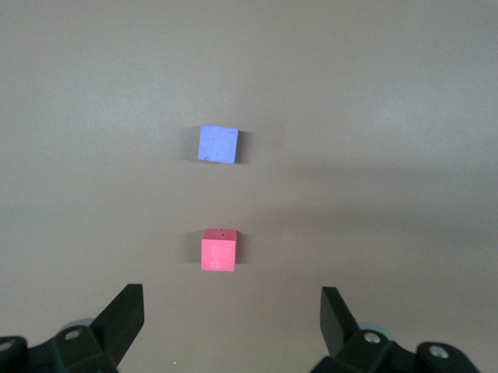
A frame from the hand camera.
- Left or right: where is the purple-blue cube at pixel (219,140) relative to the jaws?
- Left for the purple-blue cube at pixel (219,140).
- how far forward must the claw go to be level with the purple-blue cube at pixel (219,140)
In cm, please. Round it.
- Approx. 35 cm.
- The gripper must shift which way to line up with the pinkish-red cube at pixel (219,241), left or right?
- I'm going with left.
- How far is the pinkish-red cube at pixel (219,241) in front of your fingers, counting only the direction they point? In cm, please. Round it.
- The pinkish-red cube at pixel (219,241) is 37 cm ahead.
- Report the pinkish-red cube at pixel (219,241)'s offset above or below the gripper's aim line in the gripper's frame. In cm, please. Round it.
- The up/down offset of the pinkish-red cube at pixel (219,241) from the tool axis, in the end effector's frame, is 6 cm down.
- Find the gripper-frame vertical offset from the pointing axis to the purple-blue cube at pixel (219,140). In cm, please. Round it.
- In the end effector's frame, the vertical correction needed to align with the purple-blue cube at pixel (219,140) is 11 cm up.
